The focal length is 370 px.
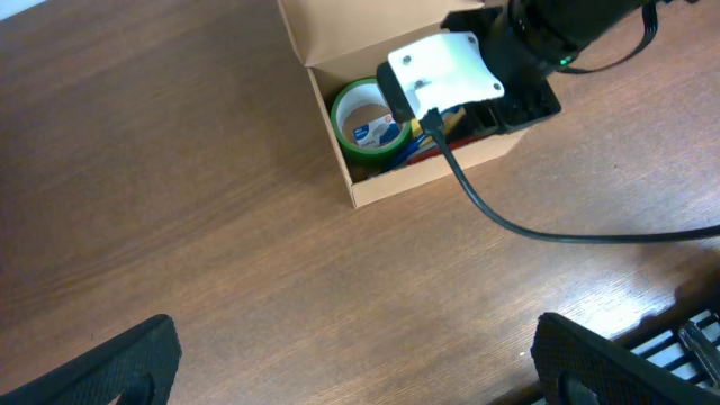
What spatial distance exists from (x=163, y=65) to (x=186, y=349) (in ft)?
1.199

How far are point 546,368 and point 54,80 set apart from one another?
0.649 meters

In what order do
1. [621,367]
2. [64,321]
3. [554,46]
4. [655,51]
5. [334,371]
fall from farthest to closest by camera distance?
[655,51], [64,321], [334,371], [554,46], [621,367]

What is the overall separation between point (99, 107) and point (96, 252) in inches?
7.62

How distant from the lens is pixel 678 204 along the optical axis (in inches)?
16.31

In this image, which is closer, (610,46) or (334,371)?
(334,371)

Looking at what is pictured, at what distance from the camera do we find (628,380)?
0.209 feet

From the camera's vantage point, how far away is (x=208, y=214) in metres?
0.441

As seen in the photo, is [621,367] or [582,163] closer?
[621,367]

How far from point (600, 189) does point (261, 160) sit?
0.405m

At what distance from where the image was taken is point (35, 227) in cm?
45.0

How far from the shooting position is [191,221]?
441 millimetres

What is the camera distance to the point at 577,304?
1.307ft

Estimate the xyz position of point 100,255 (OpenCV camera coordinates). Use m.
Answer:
(-0.316, 0.064, 0.438)

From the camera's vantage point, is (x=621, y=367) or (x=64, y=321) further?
(x=64, y=321)

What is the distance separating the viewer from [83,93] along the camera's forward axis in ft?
1.594

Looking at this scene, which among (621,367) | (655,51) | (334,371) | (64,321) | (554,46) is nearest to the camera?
(621,367)

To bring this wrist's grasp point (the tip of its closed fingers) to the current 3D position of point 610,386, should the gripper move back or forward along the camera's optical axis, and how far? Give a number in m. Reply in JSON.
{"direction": "back", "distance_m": 0.027}

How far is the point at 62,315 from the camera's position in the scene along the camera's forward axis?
425 millimetres

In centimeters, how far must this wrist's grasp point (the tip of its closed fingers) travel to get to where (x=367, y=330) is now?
32.7

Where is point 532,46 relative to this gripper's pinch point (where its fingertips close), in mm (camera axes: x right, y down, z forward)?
(110, -134, 136)

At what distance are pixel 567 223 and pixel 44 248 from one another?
62.7 centimetres

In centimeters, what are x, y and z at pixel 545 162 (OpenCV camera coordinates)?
(21.8, -4.8, 43.2)

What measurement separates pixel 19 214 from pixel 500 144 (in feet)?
1.904

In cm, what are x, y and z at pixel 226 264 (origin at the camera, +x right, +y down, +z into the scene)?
(-15.8, 7.2, 42.7)

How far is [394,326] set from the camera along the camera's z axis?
404mm

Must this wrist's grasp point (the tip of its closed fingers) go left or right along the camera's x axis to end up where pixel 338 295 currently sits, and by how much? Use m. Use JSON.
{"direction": "left", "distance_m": 0.025}
